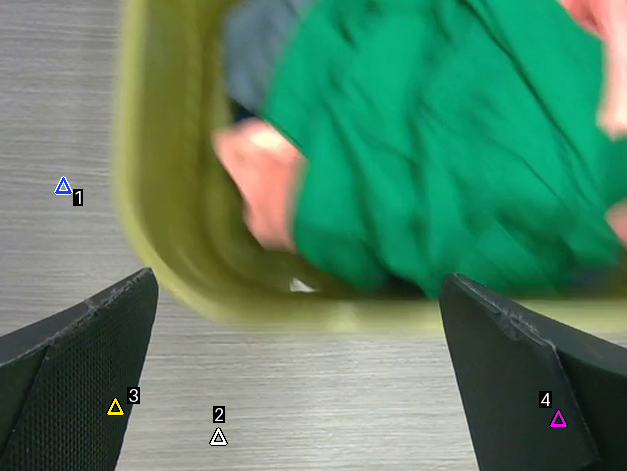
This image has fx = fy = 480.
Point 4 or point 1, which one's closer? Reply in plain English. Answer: Closer: point 4
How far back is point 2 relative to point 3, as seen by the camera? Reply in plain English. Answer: About 248mm.
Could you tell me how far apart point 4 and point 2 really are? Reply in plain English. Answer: Around 327mm.
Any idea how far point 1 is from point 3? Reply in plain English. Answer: Straight line: 322mm.
